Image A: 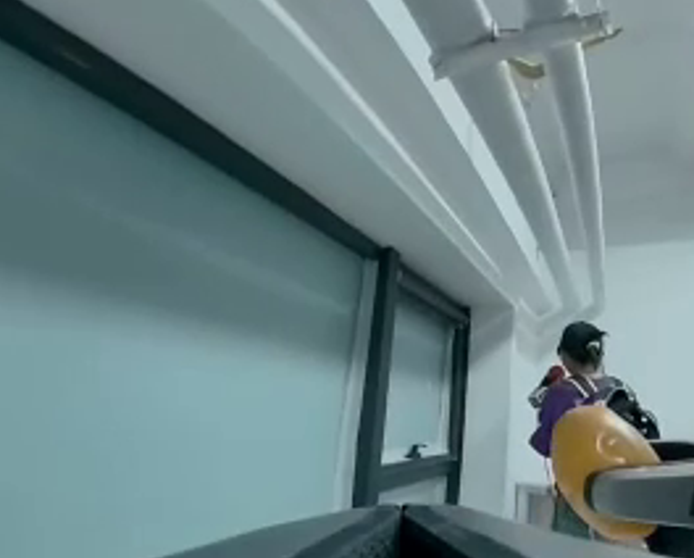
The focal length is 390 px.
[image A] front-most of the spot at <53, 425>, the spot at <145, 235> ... the spot at <53, 425>
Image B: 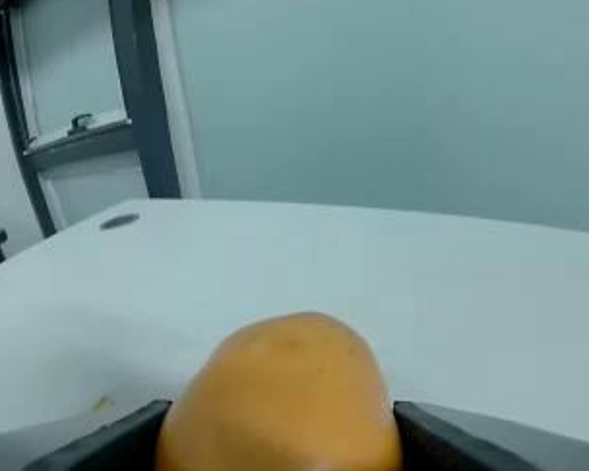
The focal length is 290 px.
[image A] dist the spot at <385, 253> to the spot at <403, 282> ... 20 cm
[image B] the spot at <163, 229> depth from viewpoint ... 40 cm
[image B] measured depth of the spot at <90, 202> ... 120 cm
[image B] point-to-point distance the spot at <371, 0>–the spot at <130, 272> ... 79 cm
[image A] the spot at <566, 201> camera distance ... 316 cm
